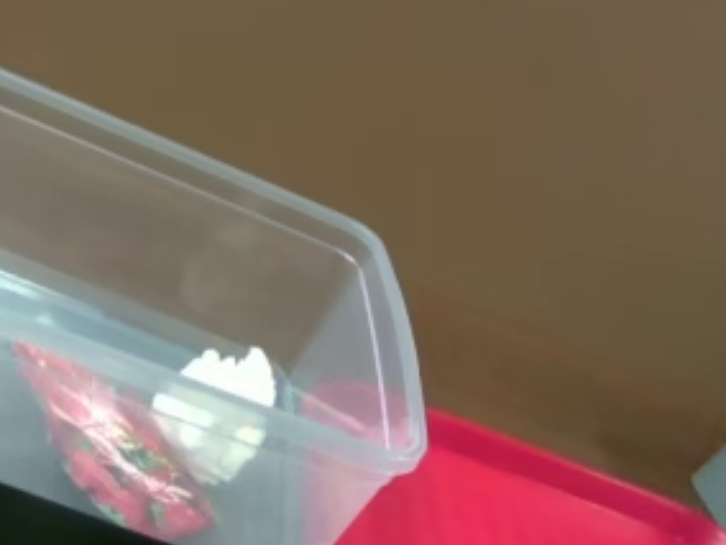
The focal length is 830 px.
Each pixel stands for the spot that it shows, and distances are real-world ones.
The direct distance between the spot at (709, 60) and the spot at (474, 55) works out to 16.4cm.
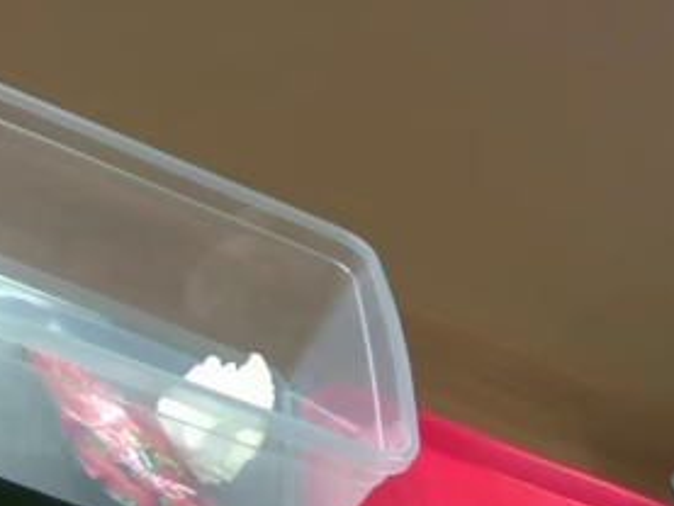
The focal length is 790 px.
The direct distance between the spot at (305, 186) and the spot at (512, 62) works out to 17.3cm.
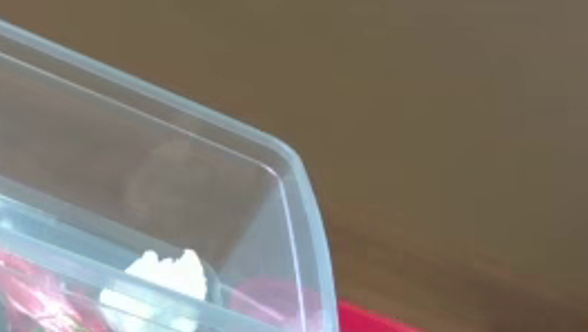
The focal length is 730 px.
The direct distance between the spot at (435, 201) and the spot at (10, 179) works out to 40.3cm.
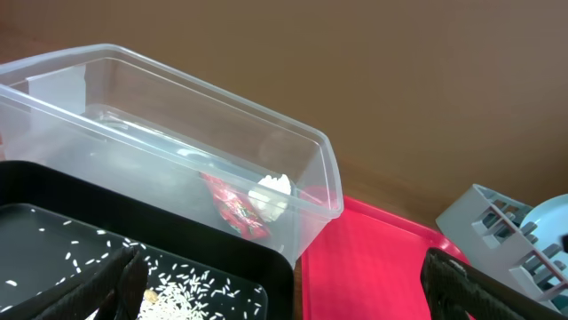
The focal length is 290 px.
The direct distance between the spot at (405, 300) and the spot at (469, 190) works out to 28.8cm.
